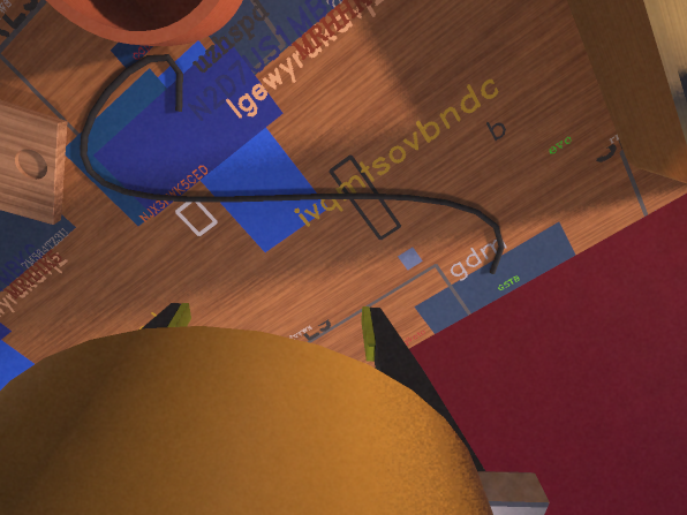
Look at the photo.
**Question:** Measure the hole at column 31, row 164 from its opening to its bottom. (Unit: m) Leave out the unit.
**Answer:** 0.003

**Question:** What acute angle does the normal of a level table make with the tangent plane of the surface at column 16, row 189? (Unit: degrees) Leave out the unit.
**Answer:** 90

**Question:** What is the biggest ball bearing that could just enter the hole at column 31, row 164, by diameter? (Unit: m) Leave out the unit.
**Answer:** 0.019

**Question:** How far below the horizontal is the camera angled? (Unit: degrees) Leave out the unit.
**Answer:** 63

